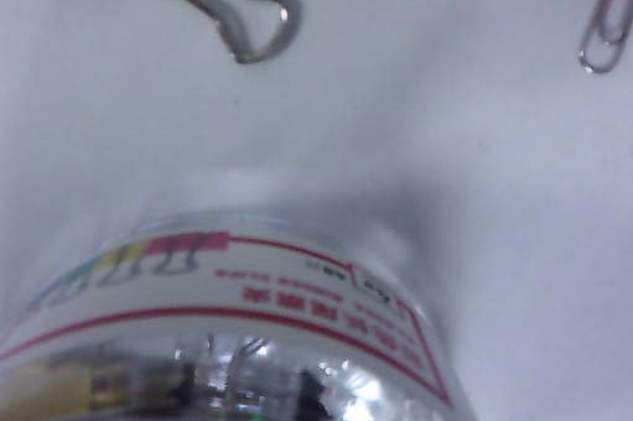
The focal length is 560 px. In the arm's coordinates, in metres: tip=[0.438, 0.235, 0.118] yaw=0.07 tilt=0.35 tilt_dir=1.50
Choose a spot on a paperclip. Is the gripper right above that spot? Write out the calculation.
Paperclip: pixel (612, 36)
Where the gripper would land: (251, 387)
Error right in the picture ≈ 0.066 m
Error up in the picture ≈ 0.059 m
Picture right, in the arm's axes = (cos(yaw), sin(yaw)) = (cos(0.07), sin(0.07)) = (0.998, 0.070)
Picture up, in the arm's axes = (-sin(yaw), cos(yaw)) = (-0.070, 0.998)
Move = error right * picture right + error up * picture up = 0.066 * (0.998, 0.070) + 0.059 * (-0.070, 0.998) = (0.062, 0.064) m
New position = tip + move = (0.438, 0.235) + (0.062, 0.064) = (0.500, 0.299) m
Length of the move = sqrt(0.062^2 + 0.064^2) = 0.089 m
Lined up (within 0.02 m)? 0.089 >= 0.02, so no
